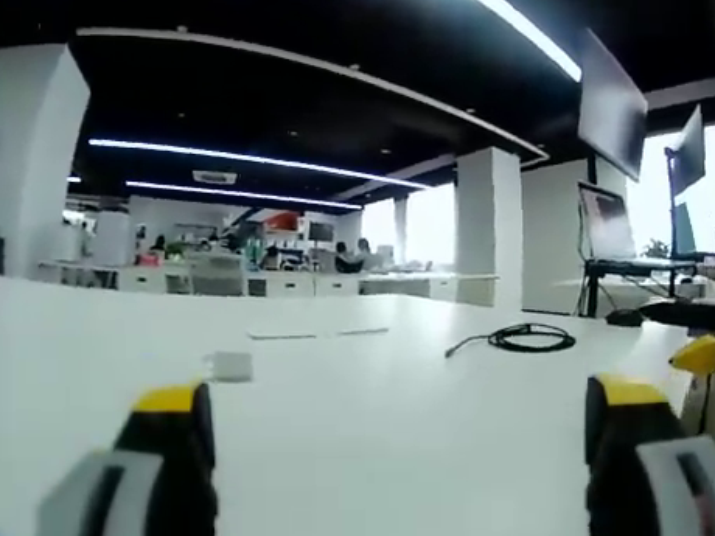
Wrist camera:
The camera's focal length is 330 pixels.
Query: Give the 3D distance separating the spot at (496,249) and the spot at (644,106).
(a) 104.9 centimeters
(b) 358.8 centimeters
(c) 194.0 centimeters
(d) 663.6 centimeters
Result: b
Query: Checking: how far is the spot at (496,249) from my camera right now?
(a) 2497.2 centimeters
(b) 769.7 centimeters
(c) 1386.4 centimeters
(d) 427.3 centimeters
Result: d
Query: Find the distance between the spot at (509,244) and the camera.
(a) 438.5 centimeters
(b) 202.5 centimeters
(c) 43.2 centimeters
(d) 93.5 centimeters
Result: a
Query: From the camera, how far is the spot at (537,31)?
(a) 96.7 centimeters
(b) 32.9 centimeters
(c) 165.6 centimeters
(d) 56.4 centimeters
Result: c
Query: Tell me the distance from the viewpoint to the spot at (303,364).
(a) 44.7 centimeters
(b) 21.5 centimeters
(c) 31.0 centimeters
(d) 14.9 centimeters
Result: a
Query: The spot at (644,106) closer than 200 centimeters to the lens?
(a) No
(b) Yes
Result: b
